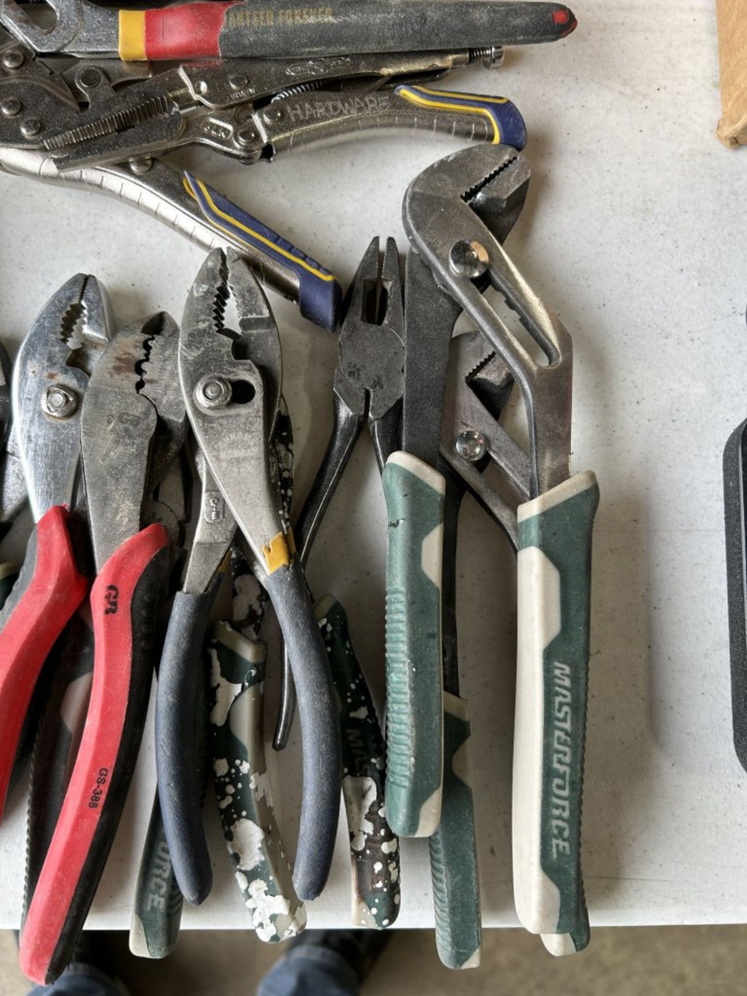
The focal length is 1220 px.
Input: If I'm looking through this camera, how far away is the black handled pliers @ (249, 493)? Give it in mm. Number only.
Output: 393
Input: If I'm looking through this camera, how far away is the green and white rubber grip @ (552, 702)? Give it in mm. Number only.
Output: 376
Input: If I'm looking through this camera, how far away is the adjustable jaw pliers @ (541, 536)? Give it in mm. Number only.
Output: 381
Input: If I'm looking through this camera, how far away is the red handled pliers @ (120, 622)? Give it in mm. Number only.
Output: 388
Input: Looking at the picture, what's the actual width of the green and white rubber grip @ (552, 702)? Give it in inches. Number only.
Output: 0.8
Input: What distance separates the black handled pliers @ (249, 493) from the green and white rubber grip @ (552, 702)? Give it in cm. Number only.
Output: 11.6
